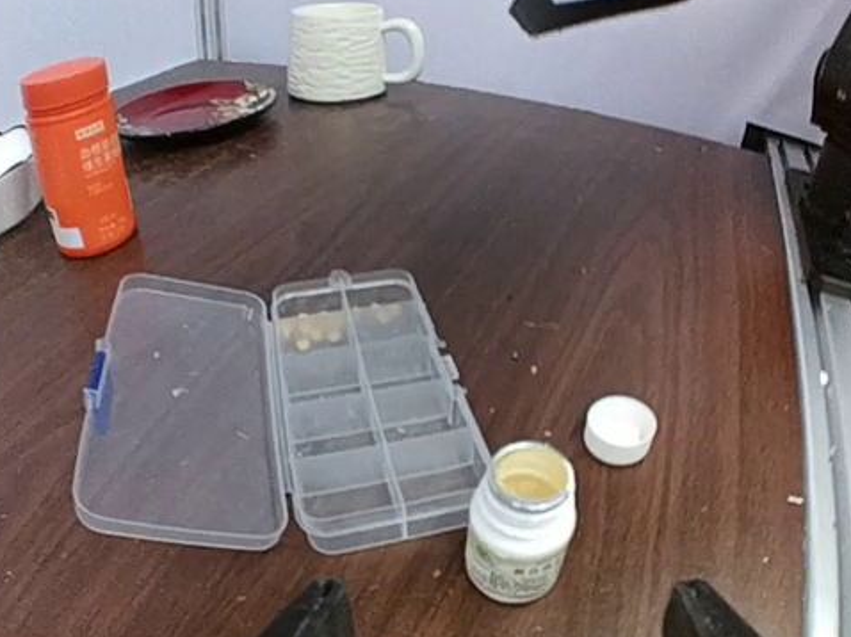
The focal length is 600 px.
A stop to keep the orange bottle at pixel (66, 96) from being shoved away by the gripper should go on which side of the orange bottle at pixel (66, 96), left or right, in the camera's view?
Left
What sign is the orange bottle at pixel (66, 96)'s horizontal offset from centre if leftward counts as positive, negative or positive?
Positive
